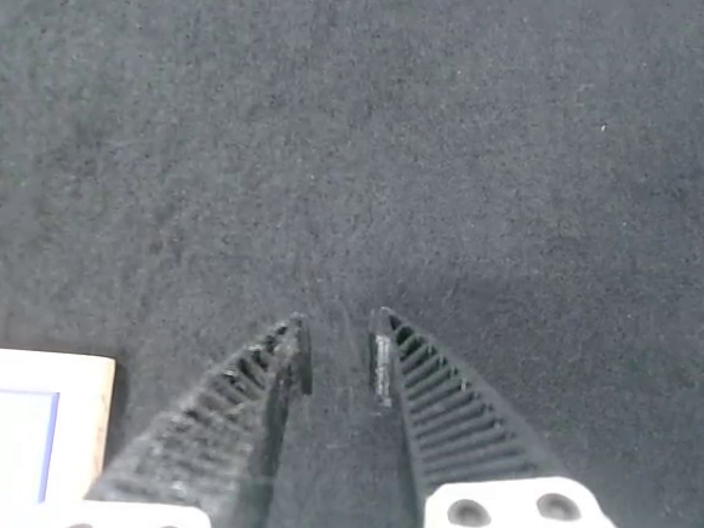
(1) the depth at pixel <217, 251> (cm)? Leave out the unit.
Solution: 16
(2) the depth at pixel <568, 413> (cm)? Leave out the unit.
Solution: 16
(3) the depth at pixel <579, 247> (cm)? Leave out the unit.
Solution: 17
